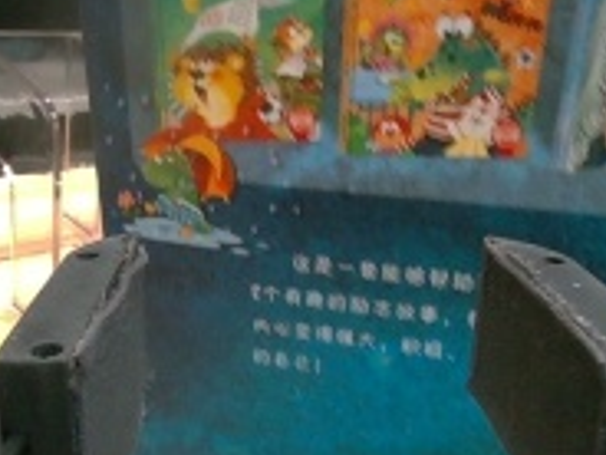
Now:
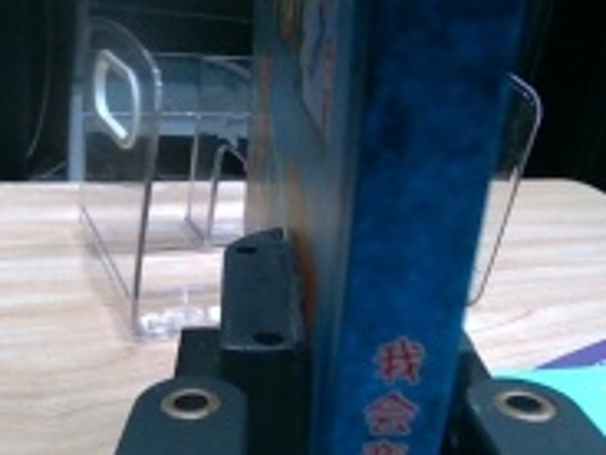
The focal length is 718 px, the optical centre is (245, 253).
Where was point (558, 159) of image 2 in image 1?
hidden
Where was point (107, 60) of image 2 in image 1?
out of view
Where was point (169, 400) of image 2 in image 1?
on the gripper
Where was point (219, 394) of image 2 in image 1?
on the gripper
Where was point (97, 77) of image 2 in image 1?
out of view
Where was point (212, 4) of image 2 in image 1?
out of view
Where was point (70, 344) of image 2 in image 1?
out of view
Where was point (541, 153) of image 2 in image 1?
hidden
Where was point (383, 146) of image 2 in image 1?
on the gripper
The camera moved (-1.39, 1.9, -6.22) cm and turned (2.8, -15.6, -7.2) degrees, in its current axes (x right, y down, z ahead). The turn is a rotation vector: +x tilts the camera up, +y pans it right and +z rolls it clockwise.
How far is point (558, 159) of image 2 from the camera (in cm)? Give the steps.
Same point in image 1: hidden, so can't triangulate
Depth ≈ 165.4 cm
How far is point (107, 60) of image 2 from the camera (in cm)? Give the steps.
Same point in image 1: out of view, so can't triangulate
Depth ≈ 40.3 cm
